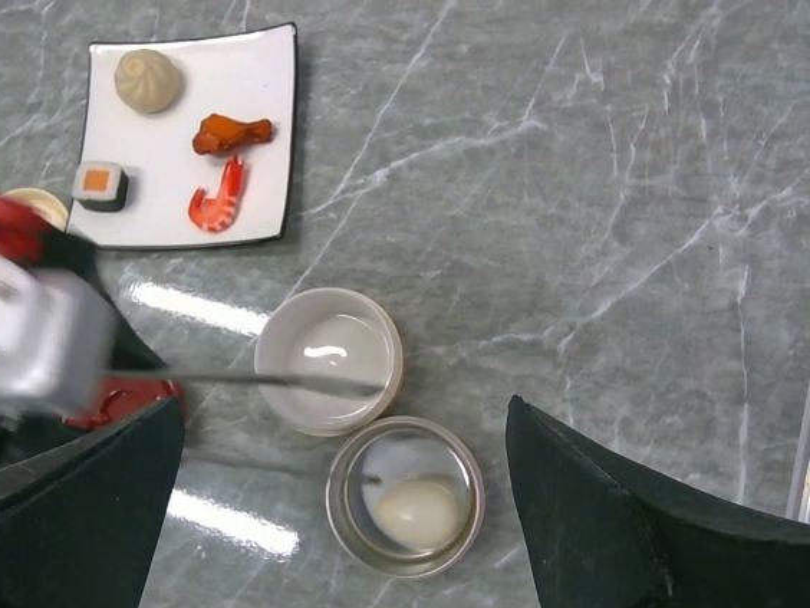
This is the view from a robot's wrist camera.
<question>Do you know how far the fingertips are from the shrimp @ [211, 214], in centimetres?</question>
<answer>About 40.2 centimetres.</answer>
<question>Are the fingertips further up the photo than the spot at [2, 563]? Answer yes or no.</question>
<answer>Yes.</answer>
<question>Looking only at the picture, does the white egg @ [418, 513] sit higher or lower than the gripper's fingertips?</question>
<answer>The white egg @ [418, 513] is lower in the picture.</answer>
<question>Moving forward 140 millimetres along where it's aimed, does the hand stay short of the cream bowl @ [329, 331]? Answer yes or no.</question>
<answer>Yes</answer>
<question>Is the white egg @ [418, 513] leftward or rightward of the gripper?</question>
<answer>From what I can see, right.</answer>
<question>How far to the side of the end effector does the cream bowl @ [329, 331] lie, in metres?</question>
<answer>It's 0.023 metres to the left.</answer>
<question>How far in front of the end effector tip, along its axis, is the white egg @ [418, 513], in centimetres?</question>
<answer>Roughly 8.5 centimetres.</answer>
